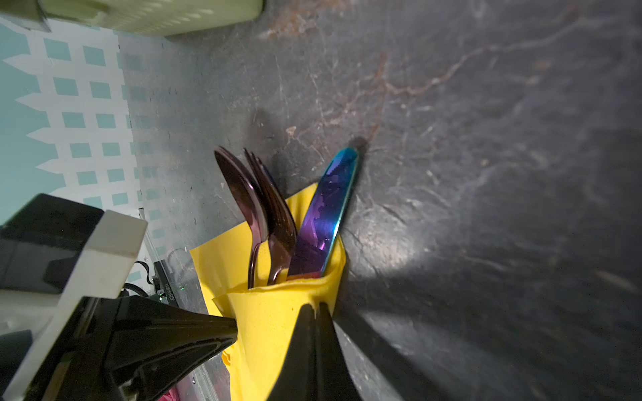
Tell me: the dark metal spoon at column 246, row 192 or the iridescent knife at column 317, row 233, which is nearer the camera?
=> The iridescent knife.
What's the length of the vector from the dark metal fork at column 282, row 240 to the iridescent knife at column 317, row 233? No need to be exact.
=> ~0.03 m.
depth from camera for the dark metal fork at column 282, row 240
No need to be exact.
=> ~0.11 m.
